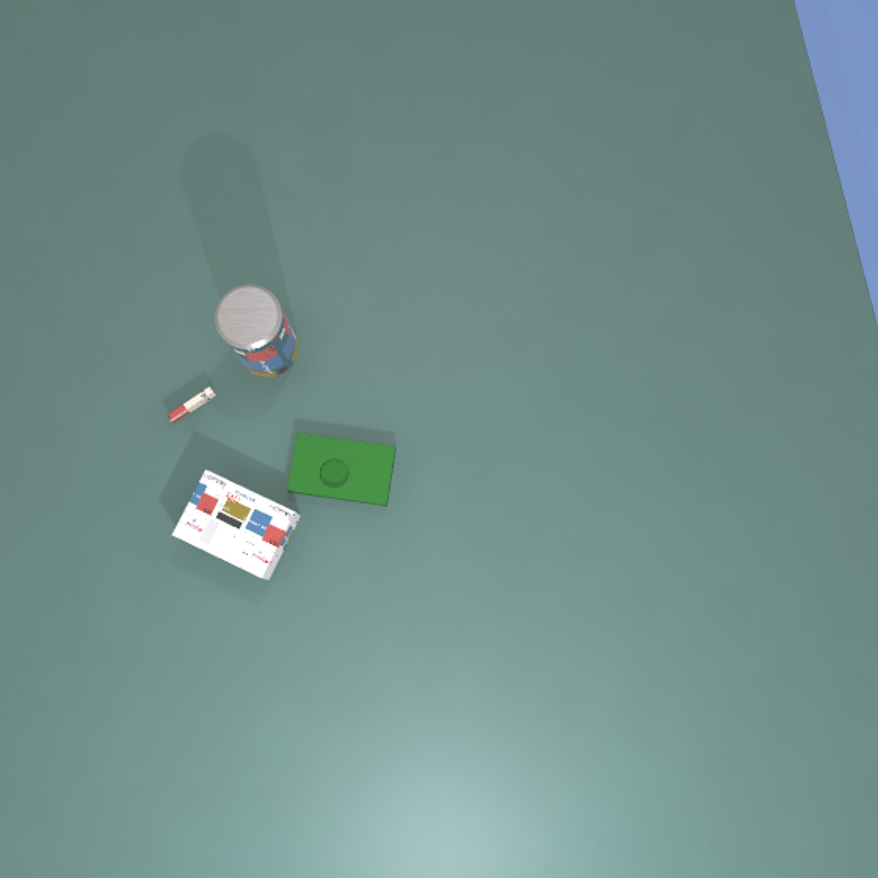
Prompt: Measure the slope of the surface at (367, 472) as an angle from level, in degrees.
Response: 0

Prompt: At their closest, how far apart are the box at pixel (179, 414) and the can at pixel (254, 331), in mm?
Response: 43

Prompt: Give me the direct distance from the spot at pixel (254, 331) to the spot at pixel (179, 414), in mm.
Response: 157

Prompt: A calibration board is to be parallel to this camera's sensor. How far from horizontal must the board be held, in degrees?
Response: 10

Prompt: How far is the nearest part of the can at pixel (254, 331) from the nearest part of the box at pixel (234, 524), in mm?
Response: 117

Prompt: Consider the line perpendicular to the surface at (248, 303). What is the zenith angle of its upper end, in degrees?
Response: 0

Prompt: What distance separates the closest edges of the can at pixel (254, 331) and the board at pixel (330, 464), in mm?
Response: 69

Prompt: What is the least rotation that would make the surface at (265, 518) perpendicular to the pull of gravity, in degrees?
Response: 0

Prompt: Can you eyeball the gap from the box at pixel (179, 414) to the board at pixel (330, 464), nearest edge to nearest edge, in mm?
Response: 101

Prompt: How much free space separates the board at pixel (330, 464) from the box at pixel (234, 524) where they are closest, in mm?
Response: 17

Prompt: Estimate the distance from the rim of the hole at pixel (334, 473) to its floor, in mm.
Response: 7

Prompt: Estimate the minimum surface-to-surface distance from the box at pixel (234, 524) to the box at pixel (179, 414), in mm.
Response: 73

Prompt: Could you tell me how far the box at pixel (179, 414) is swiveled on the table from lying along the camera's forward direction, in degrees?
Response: 57

